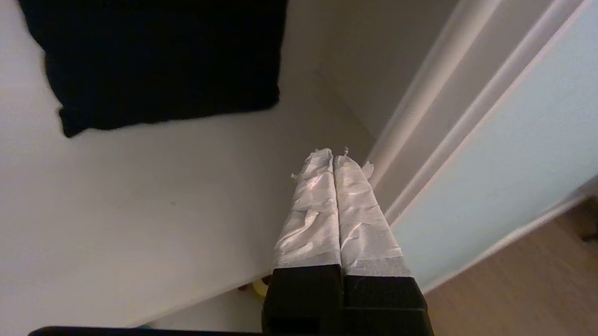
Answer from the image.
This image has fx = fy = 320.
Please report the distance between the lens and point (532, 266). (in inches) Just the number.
57.4
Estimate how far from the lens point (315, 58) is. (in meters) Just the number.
0.934
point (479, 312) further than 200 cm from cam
No
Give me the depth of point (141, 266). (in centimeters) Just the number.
44.8
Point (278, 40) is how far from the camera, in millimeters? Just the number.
787
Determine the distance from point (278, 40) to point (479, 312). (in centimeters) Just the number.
122.7
